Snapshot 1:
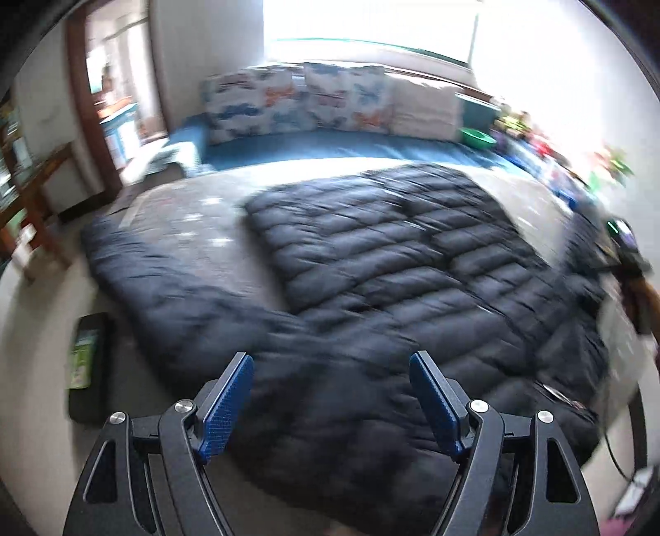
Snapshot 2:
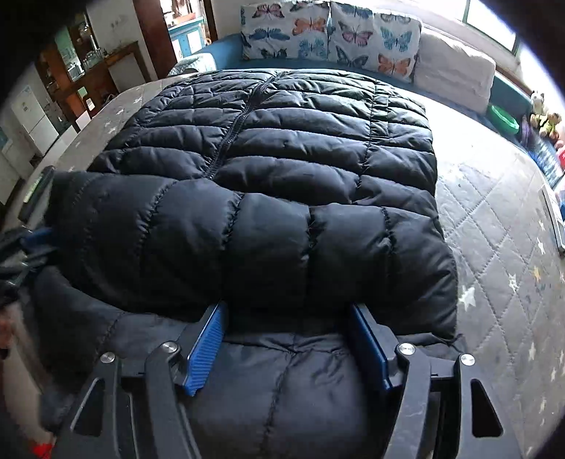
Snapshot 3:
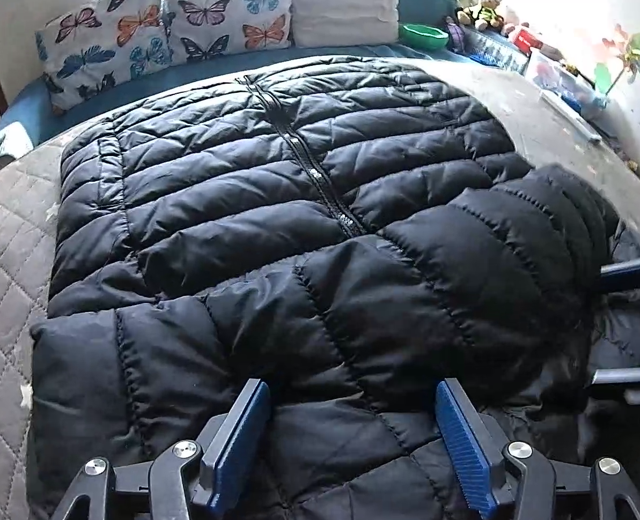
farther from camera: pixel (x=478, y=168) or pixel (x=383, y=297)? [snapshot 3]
pixel (x=478, y=168)
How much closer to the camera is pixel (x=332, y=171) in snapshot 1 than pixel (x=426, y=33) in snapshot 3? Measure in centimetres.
101.2 centimetres
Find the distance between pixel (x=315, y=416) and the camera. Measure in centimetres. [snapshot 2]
6.5 centimetres
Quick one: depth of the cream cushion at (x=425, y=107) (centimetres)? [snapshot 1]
150.2 centimetres
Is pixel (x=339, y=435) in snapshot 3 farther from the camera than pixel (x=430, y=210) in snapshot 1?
no
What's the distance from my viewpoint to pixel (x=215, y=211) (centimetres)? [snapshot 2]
11.6 centimetres
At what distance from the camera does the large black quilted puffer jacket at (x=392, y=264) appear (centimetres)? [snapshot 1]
35.9 centimetres
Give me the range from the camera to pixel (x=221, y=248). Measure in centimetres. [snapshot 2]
10.7 centimetres
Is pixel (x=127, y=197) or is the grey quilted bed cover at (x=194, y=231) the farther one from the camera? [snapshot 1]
pixel (x=127, y=197)
